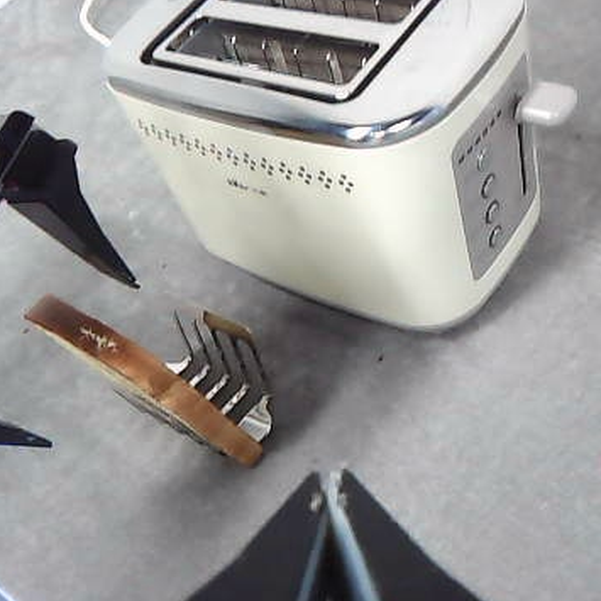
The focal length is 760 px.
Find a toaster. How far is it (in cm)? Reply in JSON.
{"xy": [334, 105], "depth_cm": 38.0}
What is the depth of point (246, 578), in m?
0.091
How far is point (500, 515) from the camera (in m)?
0.423
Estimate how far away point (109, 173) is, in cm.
70.4
